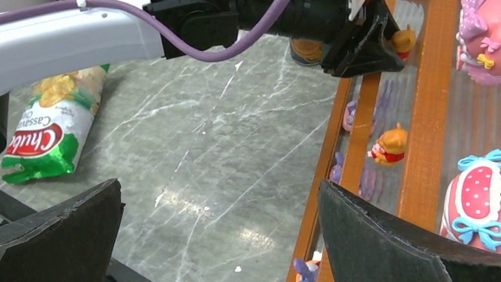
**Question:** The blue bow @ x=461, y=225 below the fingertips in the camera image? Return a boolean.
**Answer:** true

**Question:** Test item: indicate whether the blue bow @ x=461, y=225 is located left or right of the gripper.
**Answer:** right

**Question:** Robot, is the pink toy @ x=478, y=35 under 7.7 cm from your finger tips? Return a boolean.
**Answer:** false

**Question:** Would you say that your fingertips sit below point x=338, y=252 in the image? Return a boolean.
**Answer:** false

